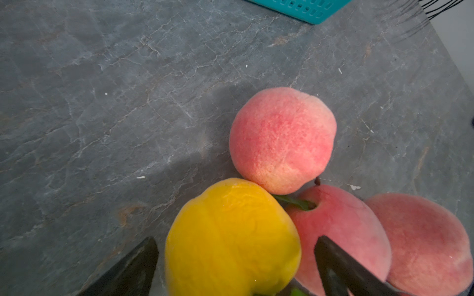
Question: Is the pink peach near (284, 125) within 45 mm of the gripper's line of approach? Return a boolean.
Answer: false

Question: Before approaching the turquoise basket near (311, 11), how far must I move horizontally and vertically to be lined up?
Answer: To center the turquoise basket on the tool axis, the gripper moves 100 mm to the right and 141 mm up.

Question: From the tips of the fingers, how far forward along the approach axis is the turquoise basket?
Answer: Only counting the approach direction, the turquoise basket is forward of the fingertip plane by 207 mm.

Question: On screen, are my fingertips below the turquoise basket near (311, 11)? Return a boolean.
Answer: True.

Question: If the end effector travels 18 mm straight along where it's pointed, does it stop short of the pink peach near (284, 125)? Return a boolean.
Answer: true

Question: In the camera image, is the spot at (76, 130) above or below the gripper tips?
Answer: In the camera image, the spot at (76, 130) is above the gripper tips.

